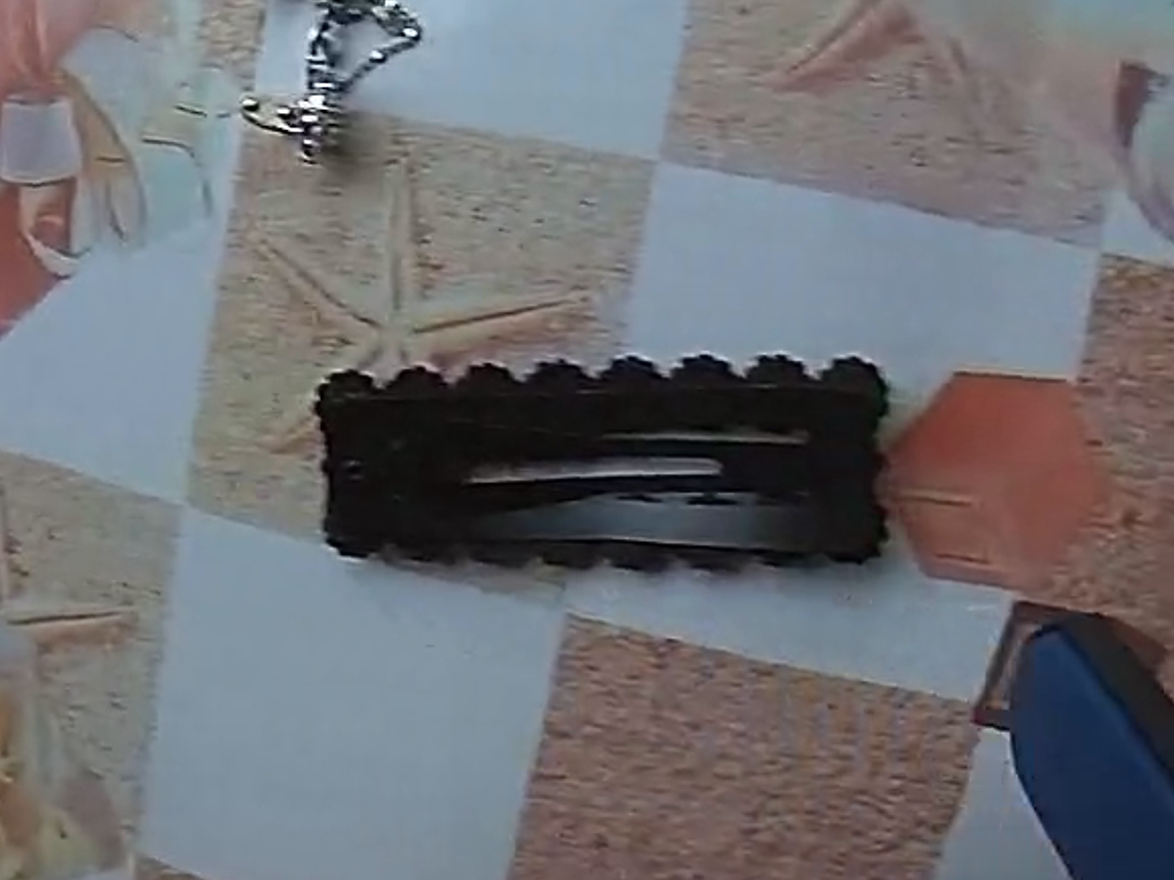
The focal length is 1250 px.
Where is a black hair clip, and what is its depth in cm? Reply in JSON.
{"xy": [643, 463], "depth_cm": 17.1}
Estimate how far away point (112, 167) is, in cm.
19.9
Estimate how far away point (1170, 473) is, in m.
0.16
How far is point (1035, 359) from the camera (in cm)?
16.2
